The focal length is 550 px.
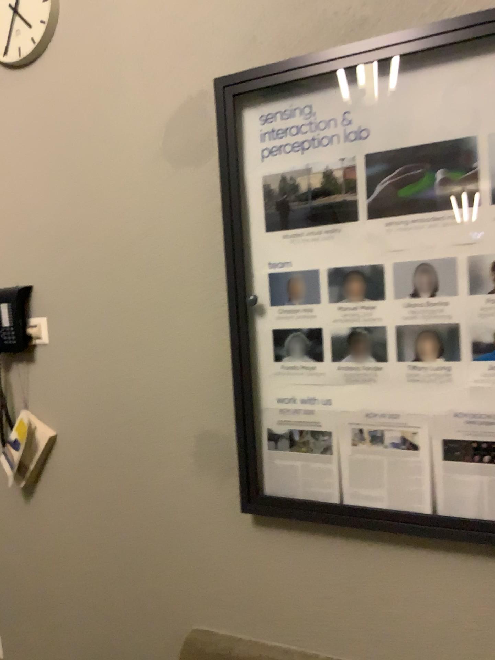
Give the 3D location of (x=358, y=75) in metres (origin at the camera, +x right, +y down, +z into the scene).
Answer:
(0.26, -0.58, 1.29)

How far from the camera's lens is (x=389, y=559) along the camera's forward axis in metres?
1.35

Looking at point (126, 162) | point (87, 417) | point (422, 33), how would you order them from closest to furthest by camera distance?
1. point (422, 33)
2. point (126, 162)
3. point (87, 417)

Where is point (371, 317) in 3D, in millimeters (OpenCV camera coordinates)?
(298, -13, 1320)

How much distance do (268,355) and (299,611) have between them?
686 mm

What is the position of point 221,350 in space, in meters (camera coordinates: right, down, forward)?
(-0.07, 0.08, 1.51)

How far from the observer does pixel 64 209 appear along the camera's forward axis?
68.2 inches

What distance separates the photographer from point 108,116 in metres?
1.63

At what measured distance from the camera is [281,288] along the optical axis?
4.63 ft

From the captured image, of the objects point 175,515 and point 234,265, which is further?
point 175,515

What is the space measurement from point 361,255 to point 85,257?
2.83 feet

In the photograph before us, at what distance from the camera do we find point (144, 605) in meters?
1.70

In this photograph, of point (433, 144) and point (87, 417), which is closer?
point (433, 144)

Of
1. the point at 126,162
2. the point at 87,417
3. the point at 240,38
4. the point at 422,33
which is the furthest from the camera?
the point at 87,417

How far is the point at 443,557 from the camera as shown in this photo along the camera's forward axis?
1.29 meters

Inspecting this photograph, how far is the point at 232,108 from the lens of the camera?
1432mm

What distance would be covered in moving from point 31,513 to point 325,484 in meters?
1.09

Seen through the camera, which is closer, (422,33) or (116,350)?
(422,33)

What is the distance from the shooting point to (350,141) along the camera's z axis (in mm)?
1309

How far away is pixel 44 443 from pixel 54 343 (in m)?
0.34

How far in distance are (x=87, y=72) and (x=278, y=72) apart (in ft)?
2.15

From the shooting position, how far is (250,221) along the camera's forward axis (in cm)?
144

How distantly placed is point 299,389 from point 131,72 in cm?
101
